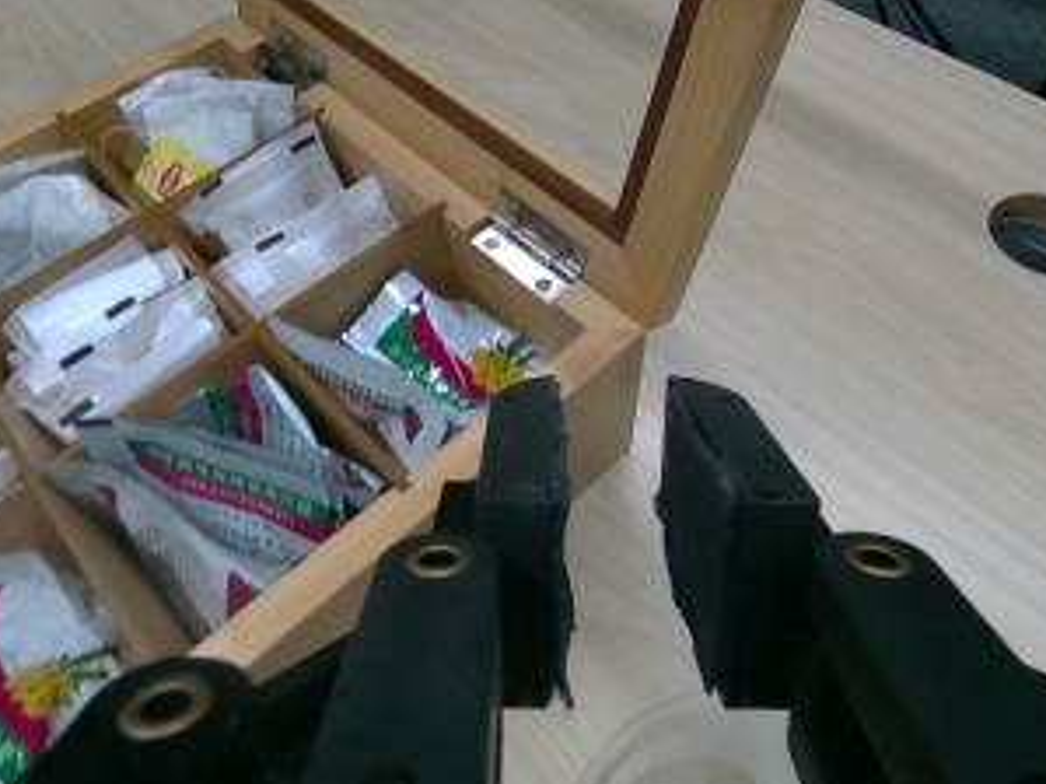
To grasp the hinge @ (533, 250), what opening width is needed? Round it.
2 centimeters.
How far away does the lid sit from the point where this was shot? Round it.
40 centimeters.
